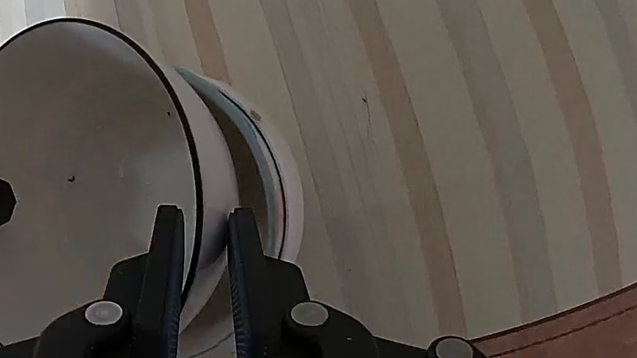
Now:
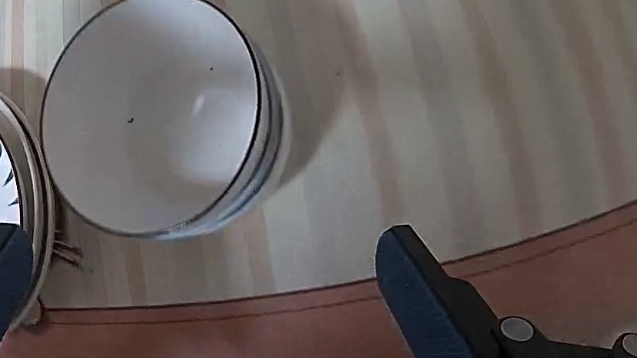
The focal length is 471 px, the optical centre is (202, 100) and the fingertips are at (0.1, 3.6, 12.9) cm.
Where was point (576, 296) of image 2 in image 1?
out of view
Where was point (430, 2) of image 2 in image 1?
out of view
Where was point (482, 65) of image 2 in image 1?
[551, 72]
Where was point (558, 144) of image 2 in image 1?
out of view
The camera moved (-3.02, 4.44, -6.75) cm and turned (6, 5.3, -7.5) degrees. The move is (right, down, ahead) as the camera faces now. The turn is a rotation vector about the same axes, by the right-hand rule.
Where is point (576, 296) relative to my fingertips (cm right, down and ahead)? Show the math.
Same point in image 1: out of view, so can't triangulate
Estimated depth ≈ 18.2 cm
Right of the camera ≈ 20.8 cm
Down from the camera ≈ 10.9 cm
From the fingertips = (right, down, depth) − fingertips = (20.8, 10.9, 18.2) − (0.1, 3.6, 12.9) = (20.7, 7.3, 5.3) cm
Between the fingers? no
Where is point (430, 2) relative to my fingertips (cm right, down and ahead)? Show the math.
Same point in image 1: out of view, so can't triangulate
Estimated depth ≈ 26.1 cm
Right of the camera ≈ 14.0 cm
Down from the camera ≈ -6.0 cm
From the fingertips = (right, down, depth) − fingertips = (14.0, -6.0, 26.1) − (0.1, 3.6, 12.9) = (13.9, -9.6, 13.2) cm
Between the fingers? no
